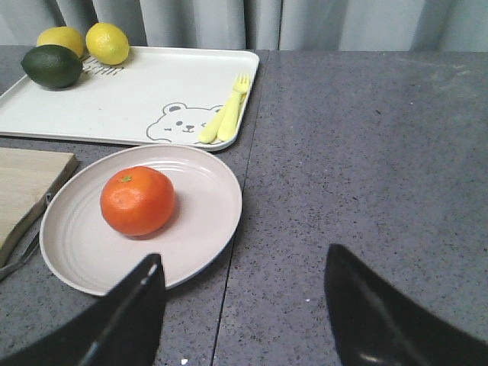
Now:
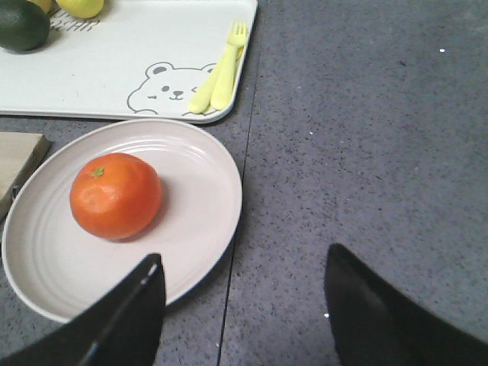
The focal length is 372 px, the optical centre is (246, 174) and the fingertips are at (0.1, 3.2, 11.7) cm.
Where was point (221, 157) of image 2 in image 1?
[226, 176]
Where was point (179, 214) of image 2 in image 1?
[188, 220]
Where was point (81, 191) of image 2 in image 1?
[113, 192]
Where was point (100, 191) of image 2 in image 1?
[128, 192]
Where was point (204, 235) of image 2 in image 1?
[208, 237]
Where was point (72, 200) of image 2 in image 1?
[104, 200]
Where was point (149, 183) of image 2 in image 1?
[166, 190]
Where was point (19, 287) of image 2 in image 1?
[54, 267]
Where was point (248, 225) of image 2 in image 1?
[245, 231]
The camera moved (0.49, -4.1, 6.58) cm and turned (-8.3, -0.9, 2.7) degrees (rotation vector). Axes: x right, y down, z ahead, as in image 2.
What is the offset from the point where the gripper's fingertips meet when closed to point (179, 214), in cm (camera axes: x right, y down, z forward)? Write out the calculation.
In image 1: (188, 220)
Lens distortion: small
Without the rotation = (188, 220) rotated by (8.3, 0.9, -2.7) degrees = (195, 168)
Parallax in y = 168 - 214 = -46 px
Pixels from centre = 168 - 174 = -6 px
Depth = (focal length · move down - pixels from centre · move ahead) / parallax = (372 · (-4.1) - (-6) · 6.58) / (-46) = (-1525.2 - (-39.48)) / (-46) = -1485.72 / (-46) = 32.3 cm
Right of the camera = (x - centre x) · depth / focal length = (179 - 246) · 32.3 / 372 = -5.8 cm
Down from the camera = (y - centre y) · depth / focal length = (214 - 174) · 32.3 / 372 = 3.5 cm
From the fingertips = (right, down, depth) - fingertips = (-5.8, 3.5, 32.3) - (0.1, 3.2, 11.7) = (-5.9, 0.3, 20.6) cm
If I closed now, would that point be between the fingertips? no
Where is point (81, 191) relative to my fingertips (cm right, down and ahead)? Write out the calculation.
In image 1: (113, 192)
Lens distortion: small
Without the rotation = (113, 192) rotated by (8.3, 0.9, -2.7) degrees = (119, 144)
Parallax in y = 144 - 191 = -47 px
Pixels from centre = 144 - 174 = -30 px
Depth = (focal length · move down - pixels from centre · move ahead) / parallax = (372 · (-4.1) - (-30) · 6.58) / (-47) = (-1525.2 - (-197.4)) / (-47) = -1327.8 / (-47) = 28.3 cm
Right of the camera ≈ -12.4 cm
Down from the camera ≈ 1.2 cm
From the fingertips = (right, down, depth) - fingertips = (-12.4, 1.2, 28.3) - (0.1, 3.2, 11.7) = (-12.5, -2.0, 16.6) cm
If I closed now, would that point be between the fingertips? no
